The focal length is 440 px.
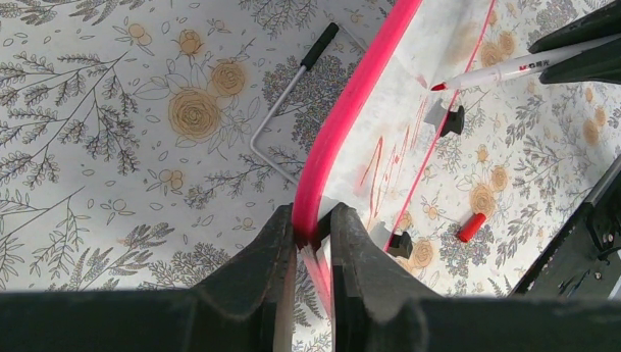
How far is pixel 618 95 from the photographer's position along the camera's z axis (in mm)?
660

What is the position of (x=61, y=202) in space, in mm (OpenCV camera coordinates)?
(-160, 17, 287)

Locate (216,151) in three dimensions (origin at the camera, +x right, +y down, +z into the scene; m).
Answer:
(-0.072, -0.019, 0.340)

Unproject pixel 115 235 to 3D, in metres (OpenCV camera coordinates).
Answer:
(-0.132, 0.040, 0.301)

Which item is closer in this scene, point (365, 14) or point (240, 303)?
point (240, 303)

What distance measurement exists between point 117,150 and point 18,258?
3.47 inches

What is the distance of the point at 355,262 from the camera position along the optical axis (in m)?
0.092

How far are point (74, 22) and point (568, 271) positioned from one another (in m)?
0.596

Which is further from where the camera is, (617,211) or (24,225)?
(617,211)

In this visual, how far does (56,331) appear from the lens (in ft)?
0.107

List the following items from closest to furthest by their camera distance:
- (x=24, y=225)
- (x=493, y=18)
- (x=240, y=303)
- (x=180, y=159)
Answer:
(x=240, y=303) → (x=24, y=225) → (x=180, y=159) → (x=493, y=18)

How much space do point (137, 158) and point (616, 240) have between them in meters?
0.629

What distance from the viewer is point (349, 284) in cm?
8.2

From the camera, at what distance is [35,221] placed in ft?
0.916

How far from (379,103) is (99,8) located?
0.248 metres

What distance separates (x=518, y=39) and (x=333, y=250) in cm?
54.3

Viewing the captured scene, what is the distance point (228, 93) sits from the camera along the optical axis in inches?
13.71

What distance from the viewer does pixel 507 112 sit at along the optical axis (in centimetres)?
52.0

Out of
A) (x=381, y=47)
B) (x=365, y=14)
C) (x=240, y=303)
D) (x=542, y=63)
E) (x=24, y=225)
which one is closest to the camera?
(x=240, y=303)

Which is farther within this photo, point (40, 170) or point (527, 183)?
point (527, 183)

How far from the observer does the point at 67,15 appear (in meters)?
0.296

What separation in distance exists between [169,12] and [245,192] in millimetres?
148

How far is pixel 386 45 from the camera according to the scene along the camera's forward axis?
12.5cm
